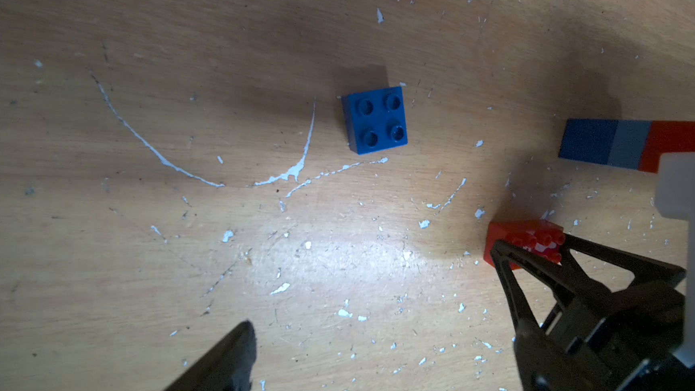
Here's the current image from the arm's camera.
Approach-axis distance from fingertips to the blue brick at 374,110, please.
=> 8.7 cm
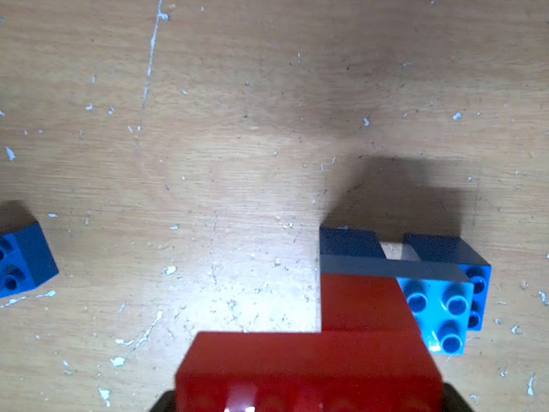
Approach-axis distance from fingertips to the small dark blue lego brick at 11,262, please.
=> 9.9 cm
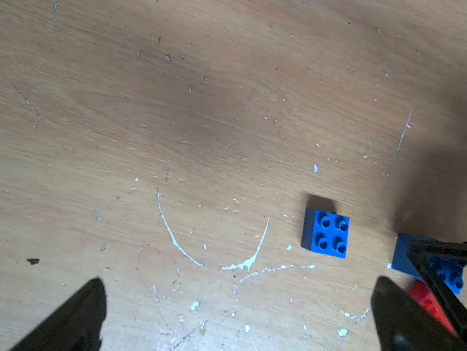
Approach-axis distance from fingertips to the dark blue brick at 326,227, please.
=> 10.8 cm
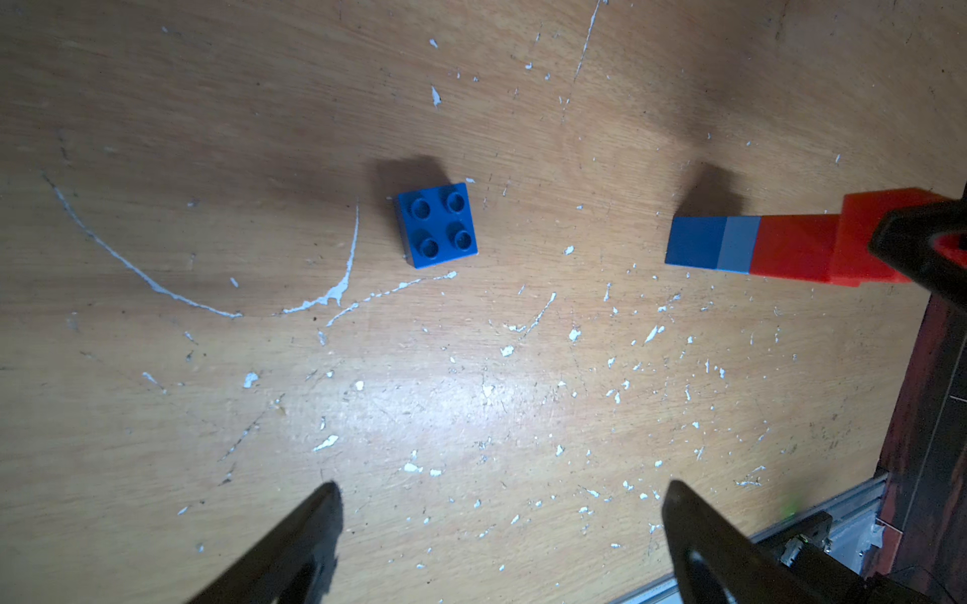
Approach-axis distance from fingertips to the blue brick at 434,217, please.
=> 9.2 cm
